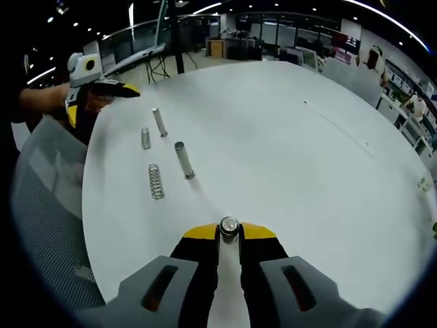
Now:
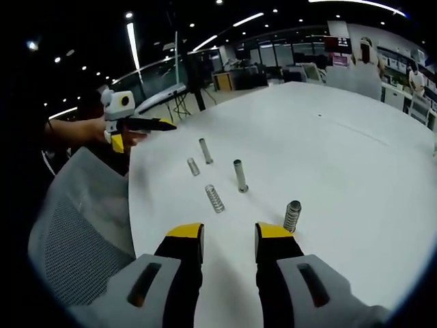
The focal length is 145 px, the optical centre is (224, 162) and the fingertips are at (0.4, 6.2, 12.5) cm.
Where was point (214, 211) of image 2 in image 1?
[152, 196]
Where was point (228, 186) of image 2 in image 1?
[174, 168]
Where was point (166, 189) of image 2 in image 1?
[116, 161]
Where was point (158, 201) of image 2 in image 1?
[106, 173]
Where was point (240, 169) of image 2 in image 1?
[183, 153]
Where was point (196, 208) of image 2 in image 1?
[137, 190]
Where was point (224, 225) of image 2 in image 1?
[161, 215]
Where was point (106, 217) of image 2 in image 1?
[61, 182]
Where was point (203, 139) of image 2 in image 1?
[158, 110]
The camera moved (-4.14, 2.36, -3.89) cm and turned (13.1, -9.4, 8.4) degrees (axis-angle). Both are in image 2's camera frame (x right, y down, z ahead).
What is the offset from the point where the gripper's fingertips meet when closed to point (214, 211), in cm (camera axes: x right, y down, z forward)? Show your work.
In image 1: (152, 196)
Lens distortion: too large to triangulate
Estimated depth ≈ 21.4 cm
Right of the camera ≈ -1.5 cm
Down from the camera ≈ 7.5 cm
From the fingertips = (right, down, depth) − fingertips = (-1.5, 7.5, 21.4) − (0.4, 6.2, 12.5) = (-1.9, 1.3, 8.9) cm
Between the fingers? no
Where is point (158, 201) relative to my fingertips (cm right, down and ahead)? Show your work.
In image 1: (106, 173)
Lens distortion: too large to triangulate
Estimated depth ≈ 25.7 cm
Right of the camera ≈ -12.9 cm
Down from the camera ≈ 7.7 cm
From the fingertips = (right, down, depth) − fingertips = (-12.9, 7.7, 25.7) − (0.4, 6.2, 12.5) = (-13.3, 1.5, 13.2) cm
Between the fingers? no
